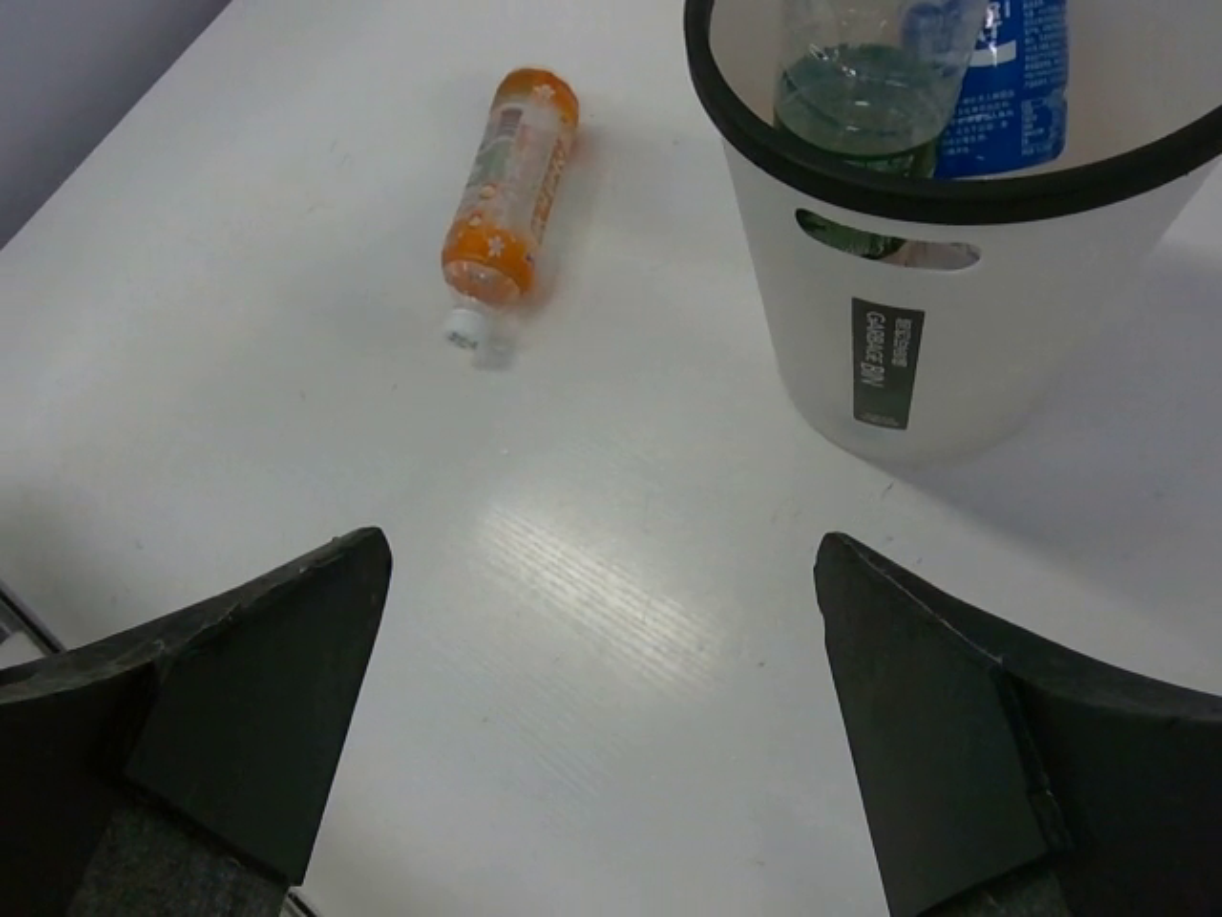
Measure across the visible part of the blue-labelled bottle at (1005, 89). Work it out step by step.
Actual size ≈ 3.9 cm
Endpoints: (961, 88), (1064, 91)
Size in the image = √((1064 − 961)² + (91 − 88)²) = 103 px
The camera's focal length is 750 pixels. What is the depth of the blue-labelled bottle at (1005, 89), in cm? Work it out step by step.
Distance = focal length × actual size / size in the image = 750 × 3.9 / 103 = 28.4 cm
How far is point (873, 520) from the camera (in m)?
0.425
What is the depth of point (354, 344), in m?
0.567
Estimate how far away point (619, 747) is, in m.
0.411
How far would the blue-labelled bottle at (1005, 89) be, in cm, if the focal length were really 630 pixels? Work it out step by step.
Distance = focal length × actual size / size in the image = 630 × 3.9 / 103 = 23.9 cm
